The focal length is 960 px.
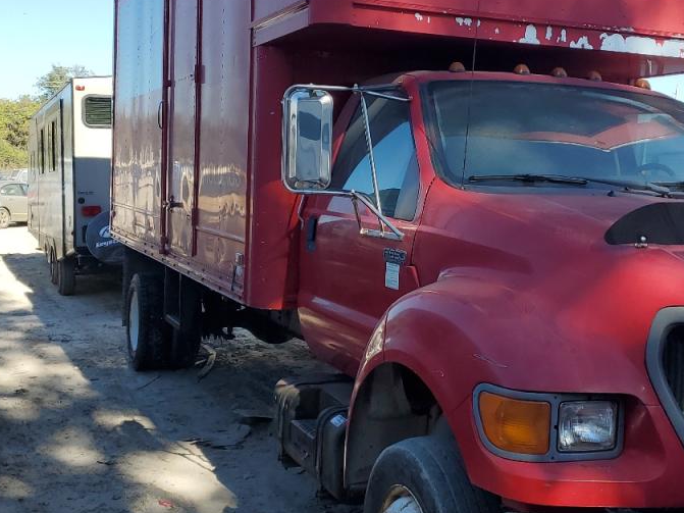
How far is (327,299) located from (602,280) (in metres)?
2.10

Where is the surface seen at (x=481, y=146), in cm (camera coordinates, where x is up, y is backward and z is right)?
(47, -406, 60)

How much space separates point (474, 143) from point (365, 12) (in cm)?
82

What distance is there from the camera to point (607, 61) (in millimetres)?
5255

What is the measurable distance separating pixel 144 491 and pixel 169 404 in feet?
6.59

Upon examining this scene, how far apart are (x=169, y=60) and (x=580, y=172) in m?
4.28

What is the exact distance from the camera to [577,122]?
14.0 ft

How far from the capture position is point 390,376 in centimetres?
385

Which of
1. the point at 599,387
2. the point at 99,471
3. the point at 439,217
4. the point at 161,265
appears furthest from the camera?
the point at 161,265

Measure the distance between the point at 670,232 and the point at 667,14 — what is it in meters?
2.32

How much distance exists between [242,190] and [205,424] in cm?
221

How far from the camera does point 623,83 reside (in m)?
5.23

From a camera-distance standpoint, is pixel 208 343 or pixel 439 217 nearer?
pixel 439 217

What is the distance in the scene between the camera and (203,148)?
6.35m

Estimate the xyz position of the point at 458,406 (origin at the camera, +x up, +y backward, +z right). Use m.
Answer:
(-0.48, -3.07, 0.37)

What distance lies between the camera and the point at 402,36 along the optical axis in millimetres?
4634

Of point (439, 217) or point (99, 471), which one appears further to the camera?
point (99, 471)

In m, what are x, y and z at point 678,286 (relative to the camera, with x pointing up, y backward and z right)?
(-0.09, -2.83, 1.02)

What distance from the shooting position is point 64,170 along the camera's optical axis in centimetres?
1398

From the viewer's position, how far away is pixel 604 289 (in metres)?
2.90

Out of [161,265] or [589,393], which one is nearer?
[589,393]

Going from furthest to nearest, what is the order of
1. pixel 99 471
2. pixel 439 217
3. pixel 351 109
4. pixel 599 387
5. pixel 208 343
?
pixel 208 343 > pixel 99 471 > pixel 351 109 > pixel 439 217 > pixel 599 387

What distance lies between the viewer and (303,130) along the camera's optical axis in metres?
4.12
